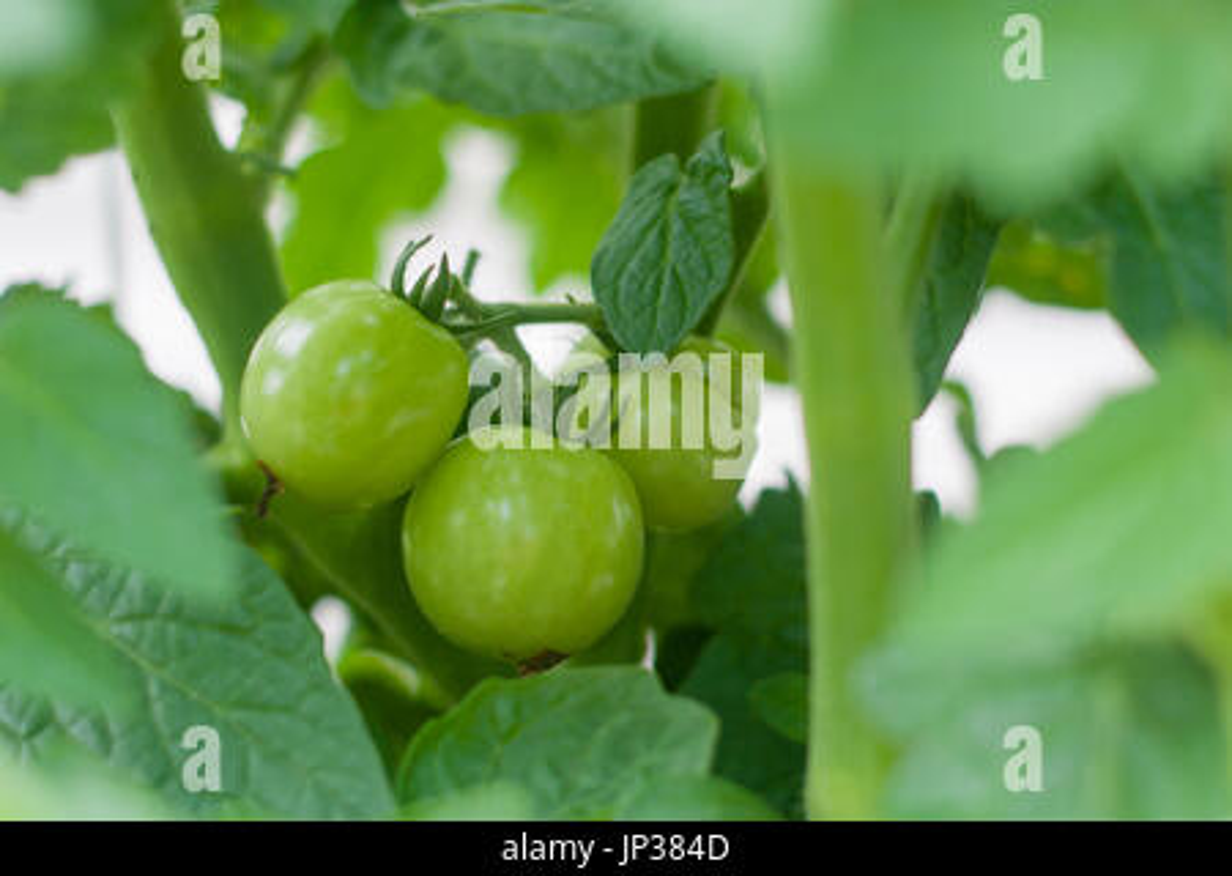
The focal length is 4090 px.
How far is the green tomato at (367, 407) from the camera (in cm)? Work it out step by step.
Opposite edges: (239, 393), (469, 393)
Real span ~ 3.9 cm
Apparent span = 469 - 239 = 230 px
Depth = focal length * real span / apparent span = 4090 * 3.9 / 230 = 69.4 cm
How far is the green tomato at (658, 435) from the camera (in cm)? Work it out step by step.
Opposite edges: (690, 339), (690, 530)
Real span ~ 3.4 cm
Apparent span = 530 - 339 = 191 px
Depth = focal length * real span / apparent span = 4090 * 3.4 / 191 = 72.8 cm
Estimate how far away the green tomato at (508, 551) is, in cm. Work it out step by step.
Opposite edges: (400, 551), (644, 551)
Real span ~ 4.1 cm
Apparent span = 644 - 400 = 244 px
Depth = focal length * real span / apparent span = 4090 * 4.1 / 244 = 68.7 cm
